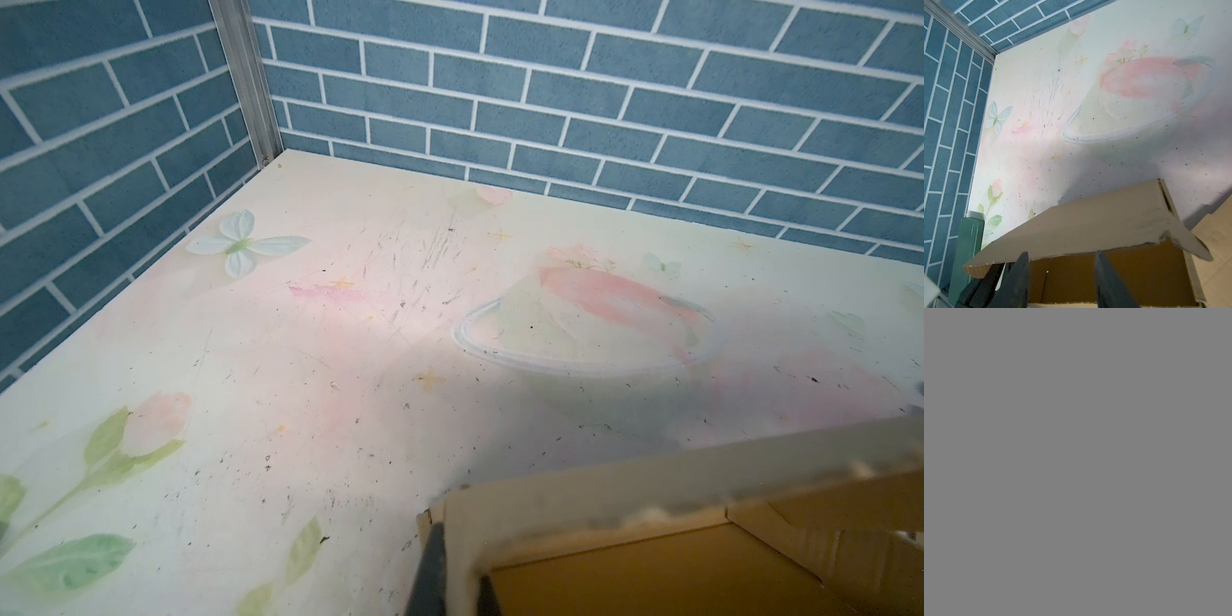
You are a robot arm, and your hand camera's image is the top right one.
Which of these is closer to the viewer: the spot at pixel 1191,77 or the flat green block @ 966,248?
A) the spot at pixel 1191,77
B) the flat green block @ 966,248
A) the spot at pixel 1191,77
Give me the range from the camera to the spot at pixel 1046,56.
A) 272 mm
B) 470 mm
B) 470 mm
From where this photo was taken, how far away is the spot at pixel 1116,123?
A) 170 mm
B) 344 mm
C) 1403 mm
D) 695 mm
B) 344 mm
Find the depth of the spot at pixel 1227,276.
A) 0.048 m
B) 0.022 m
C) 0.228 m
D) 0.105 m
C) 0.228 m
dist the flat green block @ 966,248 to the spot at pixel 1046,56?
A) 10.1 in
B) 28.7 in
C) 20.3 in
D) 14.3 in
C) 20.3 in
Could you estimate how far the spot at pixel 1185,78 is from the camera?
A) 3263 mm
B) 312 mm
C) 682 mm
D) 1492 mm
B) 312 mm
